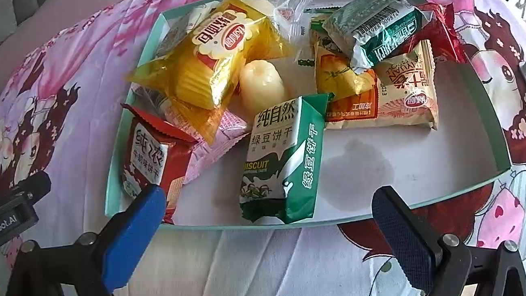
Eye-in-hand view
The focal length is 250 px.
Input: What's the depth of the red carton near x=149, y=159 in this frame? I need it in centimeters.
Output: 13.8 centimeters
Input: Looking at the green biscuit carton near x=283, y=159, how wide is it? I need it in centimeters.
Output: 4.6 centimeters
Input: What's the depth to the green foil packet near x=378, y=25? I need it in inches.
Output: 5.5 inches
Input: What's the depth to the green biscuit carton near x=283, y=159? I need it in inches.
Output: 5.2 inches
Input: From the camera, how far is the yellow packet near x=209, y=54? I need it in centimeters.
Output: 13.6 centimeters
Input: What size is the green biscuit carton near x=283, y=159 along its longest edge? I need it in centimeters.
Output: 6.9 centimeters
